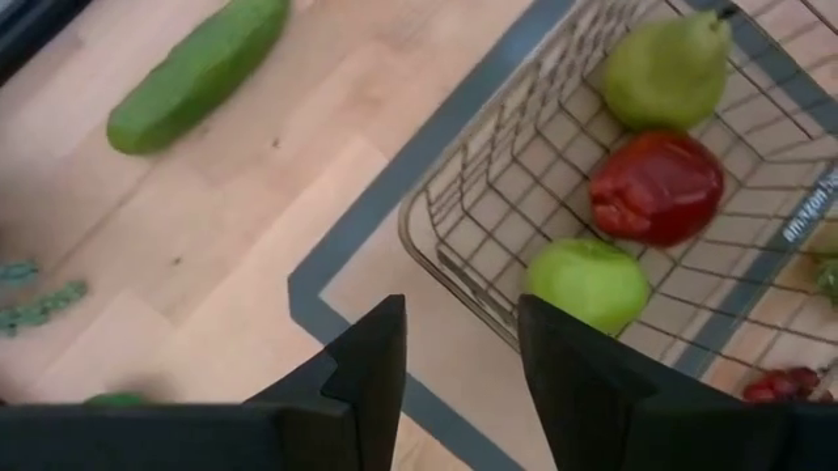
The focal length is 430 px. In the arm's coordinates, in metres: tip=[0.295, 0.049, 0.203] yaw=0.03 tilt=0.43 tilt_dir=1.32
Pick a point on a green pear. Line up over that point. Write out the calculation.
Green pear: pixel (668, 59)
Going straight down, the gripper lands at: (402, 283)
Error right in the picture ~ 0.162 m
Error up in the picture ~ 0.141 m
Picture right, in the arm's axes = (cos(yaw), sin(yaw)) = (cos(0.03), sin(0.03)) = (1.000, 0.030)
Picture up, in the arm's axes = (-sin(yaw), cos(yaw)) = (-0.030, 1.000)
Move = error right * picture right + error up * picture up = 0.162 * (1.000, 0.030) + 0.141 * (-0.030, 1.000) = (0.158, 0.146) m
Goal = tip + move = (0.295, 0.049) + (0.158, 0.146) = (0.453, 0.195) m
Distance to move = sqrt(0.158**2 + 0.146**2) = 0.215 m
Lined up before moving (within 0.02 m)? 0.215 >= 0.02, so no
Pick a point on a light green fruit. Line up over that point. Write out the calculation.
Light green fruit: pixel (585, 276)
Going straight down, the gripper lands at: (402, 283)
Error right in the picture ~ 0.108 m
Error up in the picture ~ 0.005 m
Picture right, in the arm's axes = (cos(yaw), sin(yaw)) = (cos(0.03), sin(0.03)) = (1.000, 0.030)
Picture up, in the arm's axes = (-sin(yaw), cos(yaw)) = (-0.030, 1.000)
Move = error right * picture right + error up * picture up = 0.108 * (1.000, 0.030) + 0.005 * (-0.030, 1.000) = (0.108, 0.008) m
Goal = tip + move = (0.295, 0.049) + (0.108, 0.008) = (0.403, 0.057) m
Distance to move = sqrt(0.108**2 + 0.008**2) = 0.108 m
Lined up before moving (within 0.02 m)? 0.108 >= 0.02, so no
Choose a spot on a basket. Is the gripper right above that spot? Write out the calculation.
Basket: pixel (737, 319)
Going straight down, the gripper lands at: (402, 283)
Error right in the picture ~ 0.269 m
Error up in the picture ~ -0.033 m
Picture right, in the arm's axes = (cos(yaw), sin(yaw)) = (cos(0.03), sin(0.03)) = (1.000, 0.030)
Picture up, in the arm's axes = (-sin(yaw), cos(yaw)) = (-0.030, 1.000)
Move = error right * picture right + error up * picture up = 0.269 * (1.000, 0.030) + (-0.033) * (-0.030, 1.000) = (0.270, -0.025) m
Goal = tip + move = (0.295, 0.049) + (0.270, -0.025) = (0.565, 0.024) m
Distance to move = sqrt(0.270**2 + (-0.025)**2) = 0.271 m
Lined up (within 0.02 m)? 0.271 >= 0.02, so no
